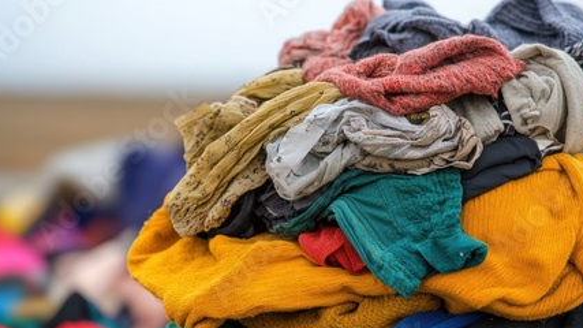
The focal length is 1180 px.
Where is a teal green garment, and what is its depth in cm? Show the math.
Position in the image: (396, 223)
Edges: (276, 226), (486, 245)
Apparent span = sqrt((486 - 276)^2 + (245 - 226)^2) = 211 px
Real span ≈ 27.9 cm
Depth = focal length * real span / apparent span = 1180 * 27.9 / 211 = 156.0 cm
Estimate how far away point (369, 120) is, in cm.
162.5
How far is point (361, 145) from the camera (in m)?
1.598
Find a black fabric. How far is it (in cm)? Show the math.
Position in the image: (500, 164)
Edges: (462, 189), (535, 142)
Apparent span = sqrt((535 - 462)^2 + (189 - 142)^2) = 87 px
Real span ≈ 11.9 cm
Depth = focal length * real span / apparent span = 1180 * 11.9 / 87 = 161.4 cm
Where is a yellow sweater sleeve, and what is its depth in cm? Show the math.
Position in the image: (261, 286)
Edges: (127, 261), (436, 308)
Apparent span = sqrt((436 - 127)^2 + (308 - 261)^2) = 313 px
Real span ≈ 42.6 cm
Depth = focal length * real span / apparent span = 1180 * 42.6 / 313 = 160.6 cm
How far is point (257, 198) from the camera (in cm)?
172.3
